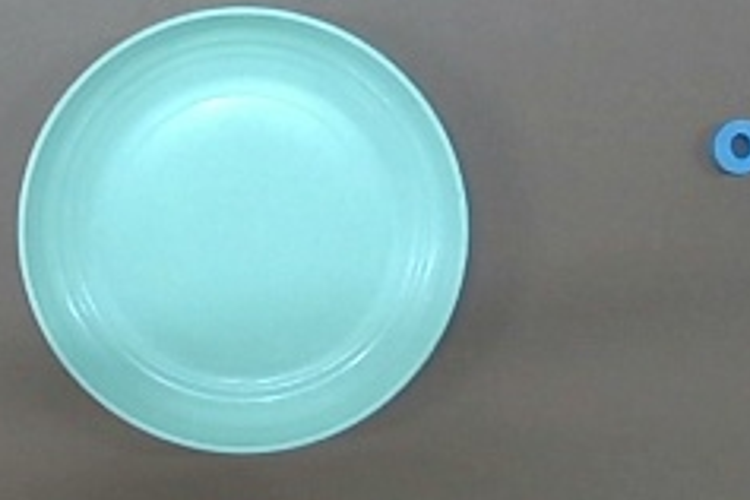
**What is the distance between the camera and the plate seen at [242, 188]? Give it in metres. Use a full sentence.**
The plate seen at [242, 188] sits 0.559 m from the camera.

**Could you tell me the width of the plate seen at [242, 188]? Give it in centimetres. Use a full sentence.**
The estimated width of the plate seen at [242, 188] is 19.6 cm.

